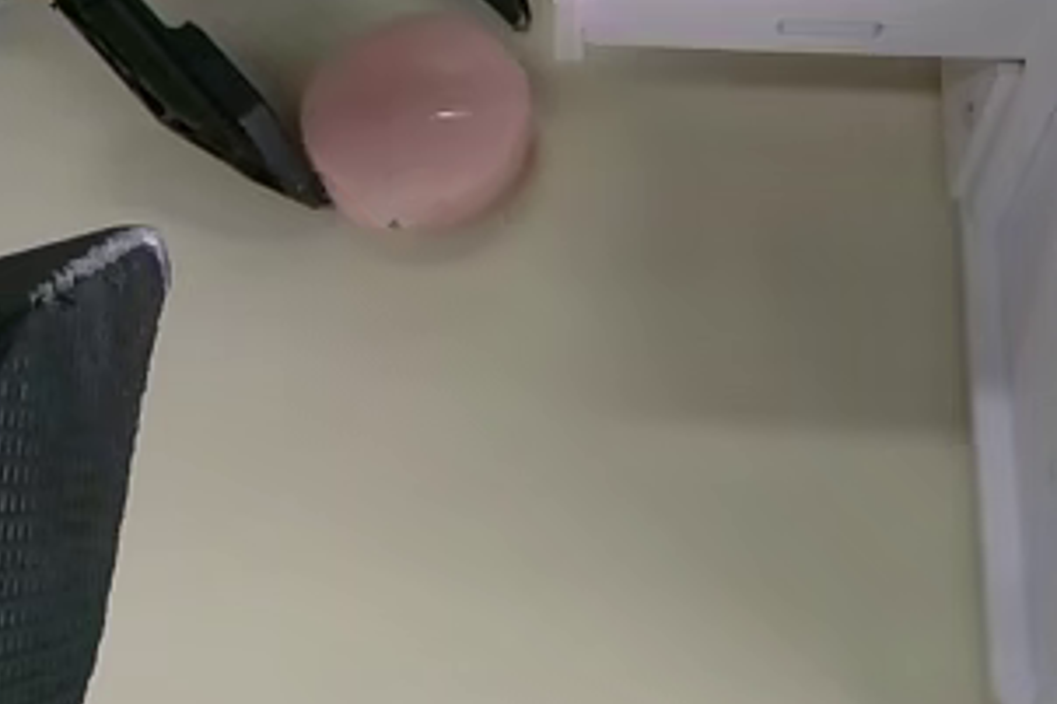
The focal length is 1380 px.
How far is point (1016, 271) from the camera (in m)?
0.27
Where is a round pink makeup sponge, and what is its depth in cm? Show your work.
Position in the image: (421, 110)
Edge pixels: (322, 180), (523, 72)
Apparent span = sqrt((523 - 322)^2 + (180 - 72)^2) = 228 px
Actual span: about 5.4 cm
Depth = focal length * actual span / apparent span = 1380 * 5.4 / 228 = 32.7 cm
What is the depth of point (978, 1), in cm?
24.8
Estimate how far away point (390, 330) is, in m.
0.30
